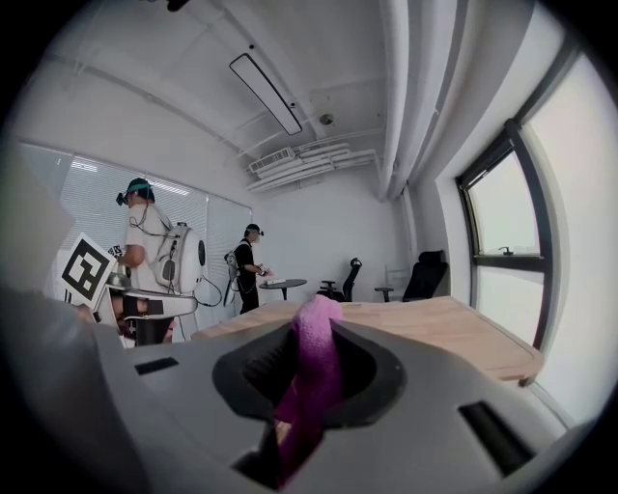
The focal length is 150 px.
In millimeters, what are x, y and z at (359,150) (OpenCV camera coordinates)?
(781, -1586, 2098)

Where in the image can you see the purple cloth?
(311, 370)

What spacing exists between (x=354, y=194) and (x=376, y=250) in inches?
43.57

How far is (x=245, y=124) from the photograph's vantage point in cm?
195.4

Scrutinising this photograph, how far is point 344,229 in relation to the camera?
8.609 feet

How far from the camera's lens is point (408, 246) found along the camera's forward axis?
1935mm

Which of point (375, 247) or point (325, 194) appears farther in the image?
point (325, 194)

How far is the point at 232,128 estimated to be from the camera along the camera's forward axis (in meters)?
1.968

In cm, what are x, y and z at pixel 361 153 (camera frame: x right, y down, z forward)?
(81.6, -154.4, 211.6)

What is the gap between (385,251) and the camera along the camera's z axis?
2.326 meters

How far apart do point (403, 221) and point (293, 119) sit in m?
2.266

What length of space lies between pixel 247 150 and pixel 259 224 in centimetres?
160.2

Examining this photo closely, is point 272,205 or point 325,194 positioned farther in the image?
point 272,205

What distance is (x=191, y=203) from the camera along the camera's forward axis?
74.24 inches

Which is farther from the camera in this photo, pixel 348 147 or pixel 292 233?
pixel 292 233

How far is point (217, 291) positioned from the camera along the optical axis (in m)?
2.193

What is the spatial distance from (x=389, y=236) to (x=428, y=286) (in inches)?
46.48

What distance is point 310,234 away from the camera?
286.0 centimetres
